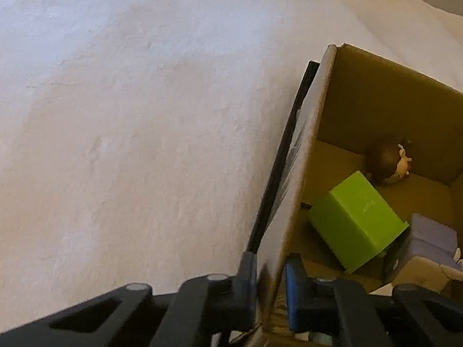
Prompt: Horizontal direction for moving the green block at pixel (356,222) to the grey block at pixel (435,239)? (left/right)
A. left
B. right
Response: B

Prompt: With fingers that open to 4 in, is the green block at pixel (356,222) narrow enough for the gripper to close around it?
A. No
B. Yes
Response: B

Prompt: If the robot picked up the grey block at pixel (435,239), which way would it have to carry it in the image to reach the box at pixel (416,120), down or up?
A. up
B. down
Response: A

Prompt: To get to the box at pixel (416,120), does the green block at pixel (356,222) need to travel up or down in the frame?
A. down
B. up
Response: B

Prompt: Considering only horizontal position, should the box at pixel (416,120) be moved right or left to be centred in the frame?
A. right
B. left
Response: B

